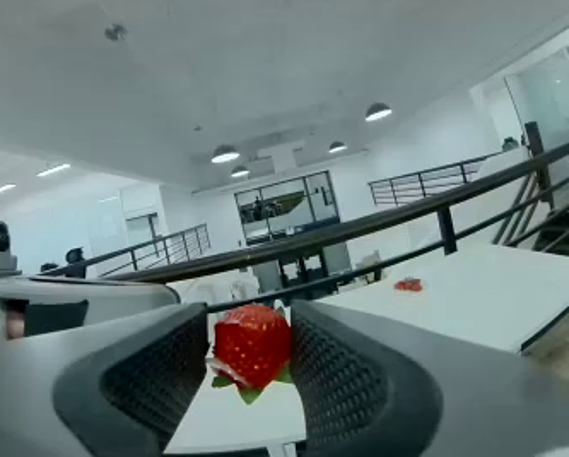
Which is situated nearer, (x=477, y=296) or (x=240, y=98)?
(x=477, y=296)

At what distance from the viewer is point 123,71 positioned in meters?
2.802

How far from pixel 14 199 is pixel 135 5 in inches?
260.87

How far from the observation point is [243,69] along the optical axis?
12.560ft

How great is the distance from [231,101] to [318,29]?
7.584 ft

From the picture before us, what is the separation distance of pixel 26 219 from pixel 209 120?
5587 mm

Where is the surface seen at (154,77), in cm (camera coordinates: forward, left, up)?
(325.9, 202.9, 231.4)

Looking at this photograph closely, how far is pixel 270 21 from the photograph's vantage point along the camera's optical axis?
2824 mm

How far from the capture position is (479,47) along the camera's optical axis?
2937 millimetres

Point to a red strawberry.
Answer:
(252,350)

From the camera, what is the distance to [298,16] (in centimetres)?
283.3

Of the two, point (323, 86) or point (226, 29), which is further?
point (323, 86)

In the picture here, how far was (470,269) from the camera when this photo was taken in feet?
2.944

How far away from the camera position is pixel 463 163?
4.661 meters

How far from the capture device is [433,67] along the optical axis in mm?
4010

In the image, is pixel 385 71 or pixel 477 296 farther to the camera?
pixel 385 71

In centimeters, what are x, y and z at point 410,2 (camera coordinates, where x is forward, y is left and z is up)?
(290.3, -212.0, 337.4)

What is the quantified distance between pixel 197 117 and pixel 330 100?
338.6cm
